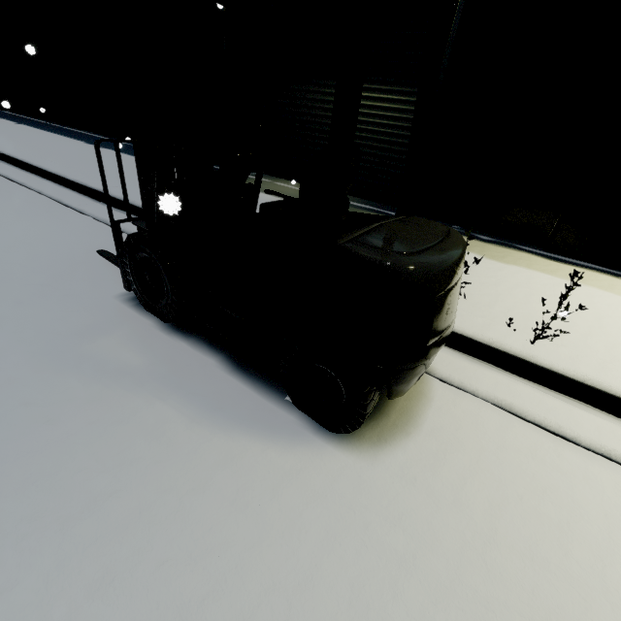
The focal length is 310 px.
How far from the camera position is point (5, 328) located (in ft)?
7.61

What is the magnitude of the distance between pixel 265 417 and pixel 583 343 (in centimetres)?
280

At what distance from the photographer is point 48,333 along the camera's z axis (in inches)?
91.3

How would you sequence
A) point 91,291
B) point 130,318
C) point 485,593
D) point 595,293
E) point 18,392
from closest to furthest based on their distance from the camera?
point 485,593, point 18,392, point 130,318, point 91,291, point 595,293

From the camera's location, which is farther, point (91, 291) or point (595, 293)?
point (595, 293)

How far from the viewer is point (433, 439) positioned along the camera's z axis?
6.43 ft

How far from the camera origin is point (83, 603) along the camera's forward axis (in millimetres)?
1138

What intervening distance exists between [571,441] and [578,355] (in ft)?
2.38

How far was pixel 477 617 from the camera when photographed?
1248 millimetres

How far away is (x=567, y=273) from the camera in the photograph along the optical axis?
14.1 feet

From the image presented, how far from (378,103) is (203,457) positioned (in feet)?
22.3

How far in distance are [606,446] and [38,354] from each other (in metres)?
3.82

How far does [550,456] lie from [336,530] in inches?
58.8

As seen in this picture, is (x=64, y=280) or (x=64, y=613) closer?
(x=64, y=613)

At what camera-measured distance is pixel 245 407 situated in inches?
78.2

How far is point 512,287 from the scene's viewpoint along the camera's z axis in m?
3.56

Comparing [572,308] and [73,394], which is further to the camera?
[572,308]

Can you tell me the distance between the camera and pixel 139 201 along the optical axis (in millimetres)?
4504

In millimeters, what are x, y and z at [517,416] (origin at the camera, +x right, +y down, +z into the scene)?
(1478, 758, 2215)

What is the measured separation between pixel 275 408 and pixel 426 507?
1001 millimetres

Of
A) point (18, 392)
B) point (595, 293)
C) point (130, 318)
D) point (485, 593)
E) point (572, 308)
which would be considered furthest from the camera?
point (595, 293)

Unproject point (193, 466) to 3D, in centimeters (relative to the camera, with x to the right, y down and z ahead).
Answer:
(-61, 81, 162)

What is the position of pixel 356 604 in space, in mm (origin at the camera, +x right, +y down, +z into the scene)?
(183, 1167, 1230)
